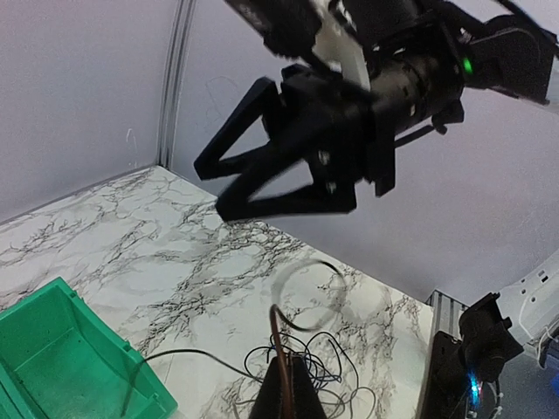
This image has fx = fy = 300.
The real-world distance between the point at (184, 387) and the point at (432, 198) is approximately 477 millimetres.
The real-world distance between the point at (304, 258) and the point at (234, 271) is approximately 134 millimetres.
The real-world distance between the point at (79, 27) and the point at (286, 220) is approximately 580 millimetres.
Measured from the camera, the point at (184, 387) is 273 millimetres away.
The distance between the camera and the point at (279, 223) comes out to 636 millimetres.
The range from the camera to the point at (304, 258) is 522 millimetres.
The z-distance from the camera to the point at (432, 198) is 479 millimetres.
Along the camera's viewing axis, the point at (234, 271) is 452 millimetres out.
